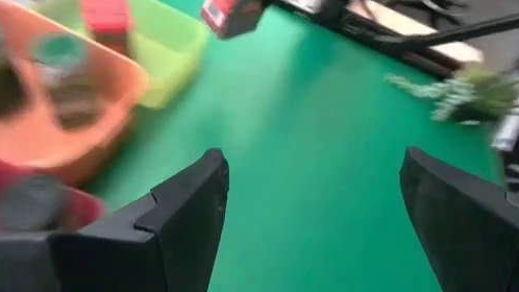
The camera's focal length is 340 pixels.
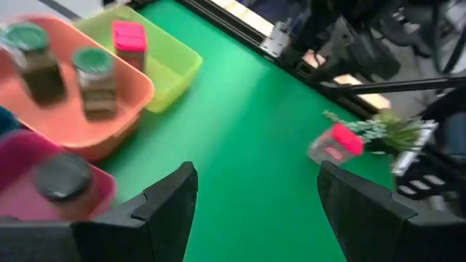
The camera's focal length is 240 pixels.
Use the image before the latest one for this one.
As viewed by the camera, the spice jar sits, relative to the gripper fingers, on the left.
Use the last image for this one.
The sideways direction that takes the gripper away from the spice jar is right.
